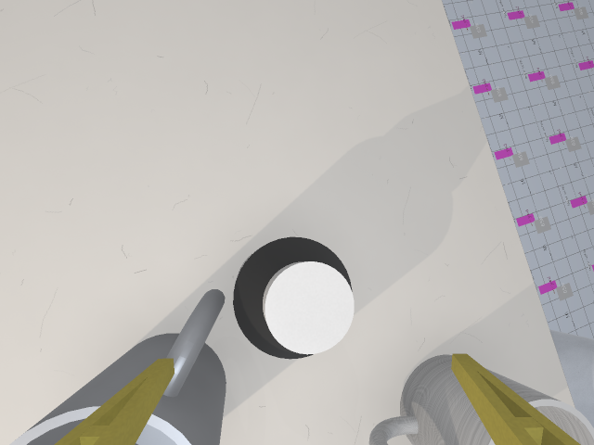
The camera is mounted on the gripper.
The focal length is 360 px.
(1) In this image, is the bottle less than 5 cm from the tips of the fingers?
Solution: Yes
(2) In this image, is the mug @ [175, 408] less than 13 cm from the tips of the fingers?
Solution: Yes
(3) In this image, is the mug @ [454, 414] less than 9.7 cm from the tips of the fingers?
Solution: No
(4) In this image, is the surface at [542, 340] less than 15 cm from the tips of the fingers?
Solution: No
